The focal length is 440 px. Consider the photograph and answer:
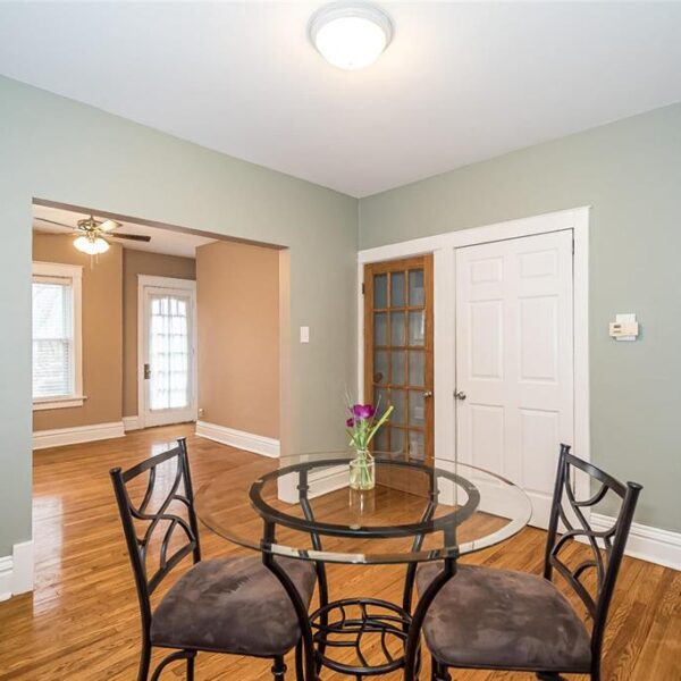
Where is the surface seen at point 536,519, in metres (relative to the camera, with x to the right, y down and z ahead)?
(1.37, 1.25, 3.08)

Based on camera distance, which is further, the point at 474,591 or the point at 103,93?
the point at 103,93

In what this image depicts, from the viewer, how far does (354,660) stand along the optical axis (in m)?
1.77

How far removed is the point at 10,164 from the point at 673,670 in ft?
12.4

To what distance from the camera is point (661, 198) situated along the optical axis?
258 cm

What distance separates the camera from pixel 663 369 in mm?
2564

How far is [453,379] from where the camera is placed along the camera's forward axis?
349 centimetres

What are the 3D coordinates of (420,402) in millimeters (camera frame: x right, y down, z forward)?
(686, 530, 3766)

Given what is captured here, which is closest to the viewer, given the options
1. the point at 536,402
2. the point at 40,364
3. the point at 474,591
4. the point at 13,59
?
the point at 474,591

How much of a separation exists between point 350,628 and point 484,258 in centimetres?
261

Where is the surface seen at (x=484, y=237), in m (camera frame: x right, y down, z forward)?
(1.09, -0.78, 3.33)

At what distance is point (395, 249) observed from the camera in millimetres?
3879

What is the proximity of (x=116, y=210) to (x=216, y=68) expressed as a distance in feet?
3.35

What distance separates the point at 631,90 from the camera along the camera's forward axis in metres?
2.41

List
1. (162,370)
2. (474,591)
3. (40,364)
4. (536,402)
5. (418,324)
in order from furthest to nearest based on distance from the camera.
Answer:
(162,370)
(40,364)
(418,324)
(536,402)
(474,591)

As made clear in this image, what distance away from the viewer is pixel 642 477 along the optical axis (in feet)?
8.67

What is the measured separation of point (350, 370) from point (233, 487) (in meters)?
2.36

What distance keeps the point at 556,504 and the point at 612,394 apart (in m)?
1.46

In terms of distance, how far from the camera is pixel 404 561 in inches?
48.1

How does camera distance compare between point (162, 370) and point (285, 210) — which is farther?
point (162, 370)

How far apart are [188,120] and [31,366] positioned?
5.57 ft

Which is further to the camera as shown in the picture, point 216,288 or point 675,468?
point 216,288

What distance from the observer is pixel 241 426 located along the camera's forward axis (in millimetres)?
5473
